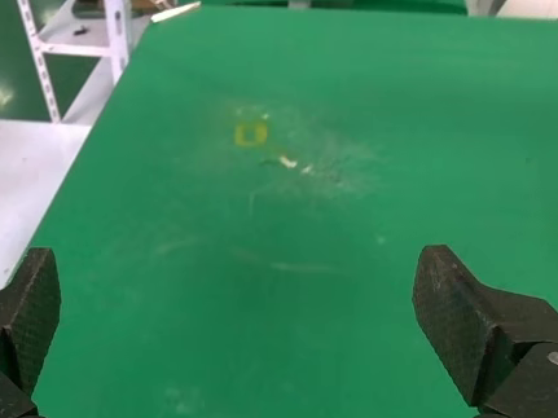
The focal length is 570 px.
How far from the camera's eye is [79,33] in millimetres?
1648

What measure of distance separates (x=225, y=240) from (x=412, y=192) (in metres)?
0.17

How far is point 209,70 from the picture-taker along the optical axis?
2.079ft

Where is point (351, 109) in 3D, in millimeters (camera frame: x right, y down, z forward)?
(71, -102, 596)

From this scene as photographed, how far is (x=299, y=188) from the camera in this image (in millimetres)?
506

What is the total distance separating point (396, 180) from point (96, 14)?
148.6cm

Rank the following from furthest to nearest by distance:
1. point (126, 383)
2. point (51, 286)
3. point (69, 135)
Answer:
1. point (69, 135)
2. point (126, 383)
3. point (51, 286)

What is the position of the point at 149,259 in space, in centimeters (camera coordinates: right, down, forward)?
(-10.2, 4.0, 43.4)

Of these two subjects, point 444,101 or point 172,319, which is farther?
point 444,101

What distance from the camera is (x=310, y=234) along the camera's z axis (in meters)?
0.47

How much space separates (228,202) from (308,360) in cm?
16.2

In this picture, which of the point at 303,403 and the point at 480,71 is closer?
the point at 303,403

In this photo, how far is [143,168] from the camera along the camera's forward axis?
20.04 inches

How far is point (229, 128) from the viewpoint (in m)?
0.56

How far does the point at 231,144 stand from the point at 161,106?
0.10 metres

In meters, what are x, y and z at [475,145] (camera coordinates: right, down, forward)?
(0.183, -0.060, 0.567)

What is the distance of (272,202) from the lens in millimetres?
491

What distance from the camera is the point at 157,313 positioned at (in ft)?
1.31

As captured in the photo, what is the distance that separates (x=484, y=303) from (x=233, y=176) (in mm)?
391

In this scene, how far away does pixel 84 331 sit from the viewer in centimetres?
38.2

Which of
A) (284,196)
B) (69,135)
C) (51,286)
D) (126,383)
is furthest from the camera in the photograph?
(69,135)

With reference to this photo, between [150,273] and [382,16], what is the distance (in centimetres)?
49.1

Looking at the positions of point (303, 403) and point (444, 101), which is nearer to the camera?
point (303, 403)
